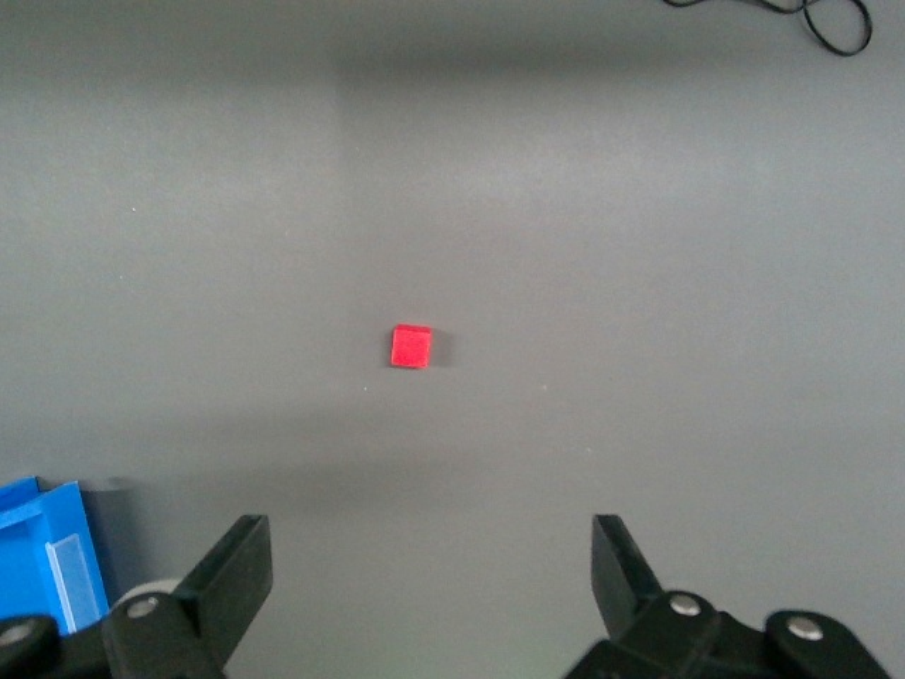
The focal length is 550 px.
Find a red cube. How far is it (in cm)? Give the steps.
Location: (410, 352)
Edge pixels: (409, 366), (413, 325)
Span in pixels = sqrt((413 - 409)**2 + (366 - 325)**2) = 41 px
True span ~ 4.1 cm
Depth = focal length * true span / span in pixels = 550 * 4.1 / 41 = 55.0 cm
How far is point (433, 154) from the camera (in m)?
0.544
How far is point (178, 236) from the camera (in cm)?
55.0
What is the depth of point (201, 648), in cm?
8.7
